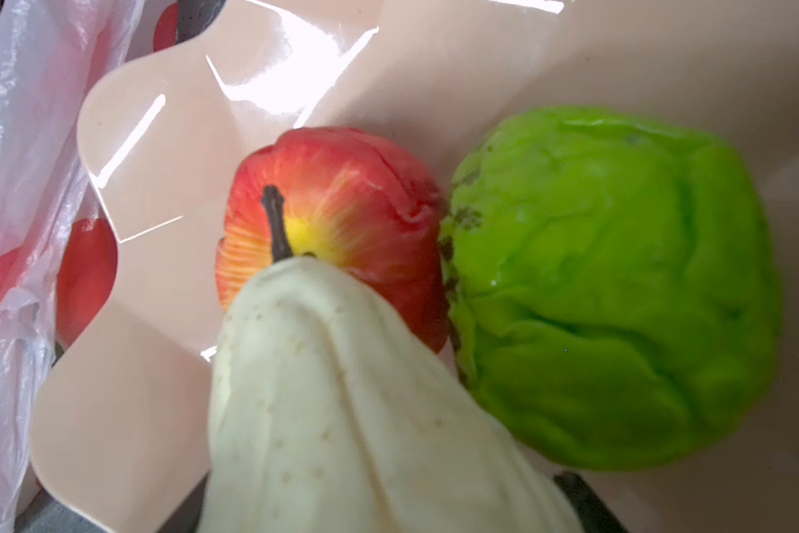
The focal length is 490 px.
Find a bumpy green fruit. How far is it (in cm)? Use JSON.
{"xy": [610, 274], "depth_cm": 8.4}
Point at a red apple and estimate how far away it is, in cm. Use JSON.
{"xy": [363, 195], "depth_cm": 11.1}
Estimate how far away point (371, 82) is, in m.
0.17
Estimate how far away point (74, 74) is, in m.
0.18
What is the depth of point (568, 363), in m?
0.09
